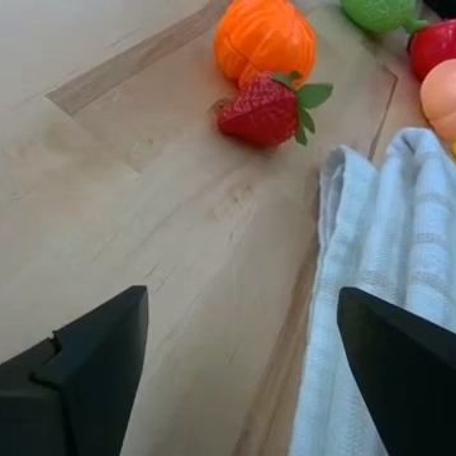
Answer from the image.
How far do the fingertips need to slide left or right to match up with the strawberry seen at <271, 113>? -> Looks like 1.7 centimeters to the right.
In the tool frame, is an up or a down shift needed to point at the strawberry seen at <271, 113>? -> It's up in the gripper's frame.
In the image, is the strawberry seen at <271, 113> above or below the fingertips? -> In the image, the strawberry seen at <271, 113> is above the fingertips.
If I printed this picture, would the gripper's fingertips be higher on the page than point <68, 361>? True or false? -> True.
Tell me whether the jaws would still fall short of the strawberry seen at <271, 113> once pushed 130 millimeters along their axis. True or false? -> False
